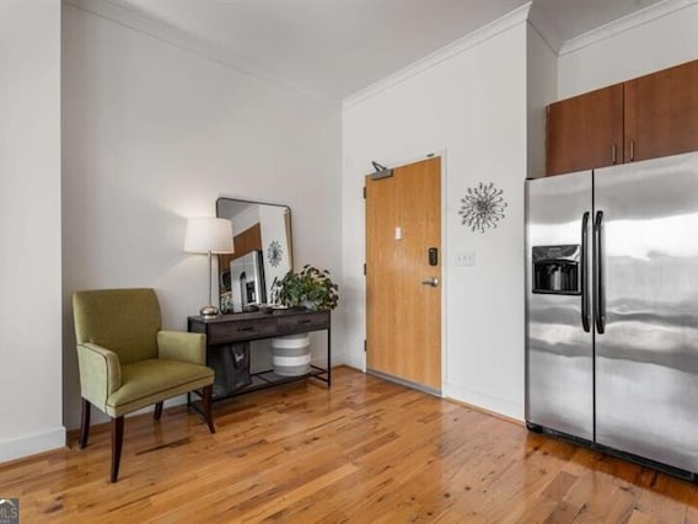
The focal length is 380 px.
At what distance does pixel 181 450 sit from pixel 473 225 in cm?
257

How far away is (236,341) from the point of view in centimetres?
285

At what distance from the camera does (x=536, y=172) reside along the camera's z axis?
2.84 metres

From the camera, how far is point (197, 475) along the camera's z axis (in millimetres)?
1981

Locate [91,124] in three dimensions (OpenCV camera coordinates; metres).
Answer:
(-1.77, -0.94, 2.53)

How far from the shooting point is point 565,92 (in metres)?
3.13

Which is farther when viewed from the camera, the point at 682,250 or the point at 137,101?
the point at 137,101

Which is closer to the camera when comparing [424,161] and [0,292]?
[0,292]

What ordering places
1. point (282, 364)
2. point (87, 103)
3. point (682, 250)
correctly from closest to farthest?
point (682, 250) < point (87, 103) < point (282, 364)

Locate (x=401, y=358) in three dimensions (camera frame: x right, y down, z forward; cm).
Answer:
(48, 90, 357)

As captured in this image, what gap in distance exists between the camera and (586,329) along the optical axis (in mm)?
2296

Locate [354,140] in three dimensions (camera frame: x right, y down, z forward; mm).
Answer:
(53, -1300, 4071)

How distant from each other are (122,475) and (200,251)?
147 centimetres

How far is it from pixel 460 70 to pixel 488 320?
6.58ft

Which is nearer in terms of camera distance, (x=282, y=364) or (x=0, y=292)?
(x=0, y=292)

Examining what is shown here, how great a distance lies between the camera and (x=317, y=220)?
396cm

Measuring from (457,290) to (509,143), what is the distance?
1.18 meters

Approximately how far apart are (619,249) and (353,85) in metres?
2.76

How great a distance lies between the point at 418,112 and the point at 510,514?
3.01 m

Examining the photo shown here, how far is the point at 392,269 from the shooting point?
12.0ft

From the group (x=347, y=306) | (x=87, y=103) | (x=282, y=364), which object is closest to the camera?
(x=87, y=103)

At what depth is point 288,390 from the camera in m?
3.34

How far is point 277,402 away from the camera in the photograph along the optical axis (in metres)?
3.04
